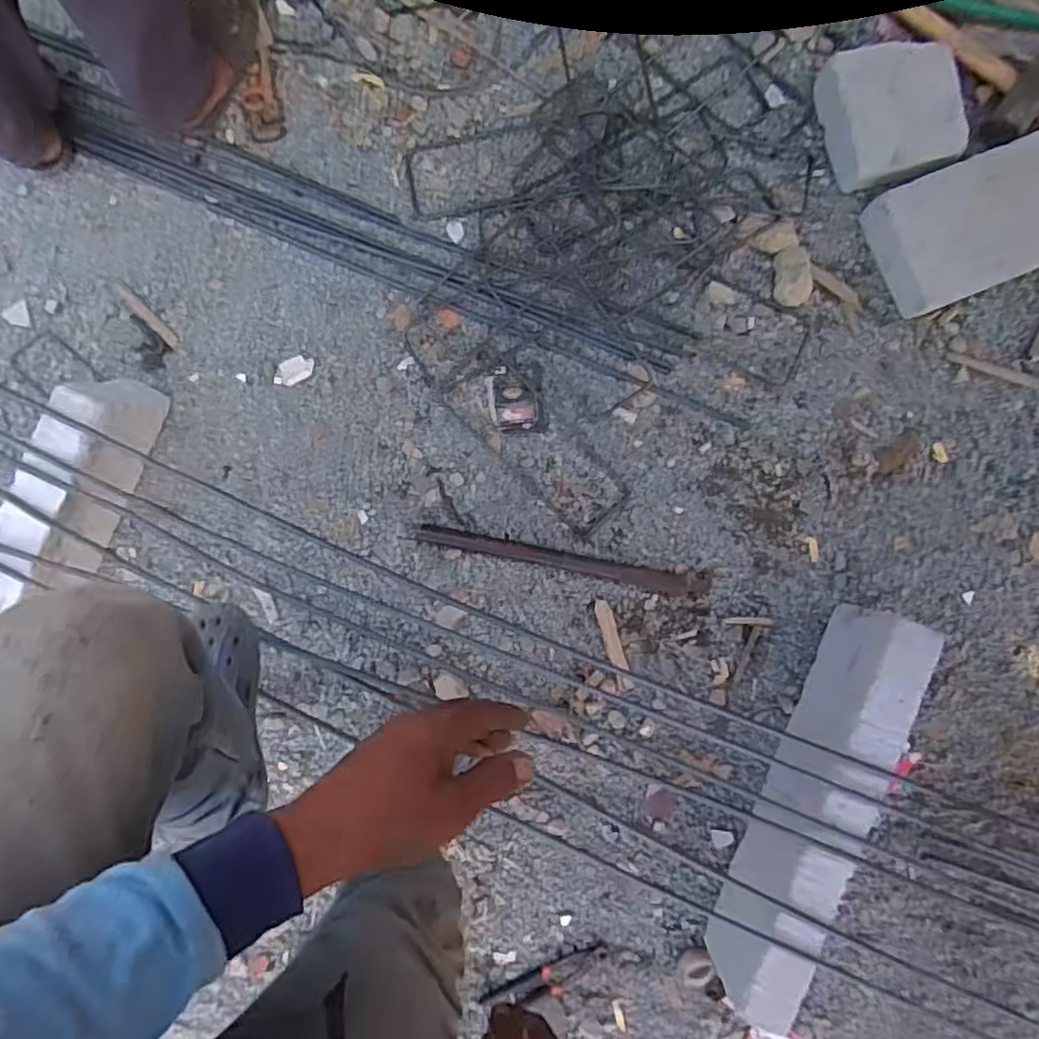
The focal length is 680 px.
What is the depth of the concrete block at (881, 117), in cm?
111.3
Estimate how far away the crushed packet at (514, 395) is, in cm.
112.5
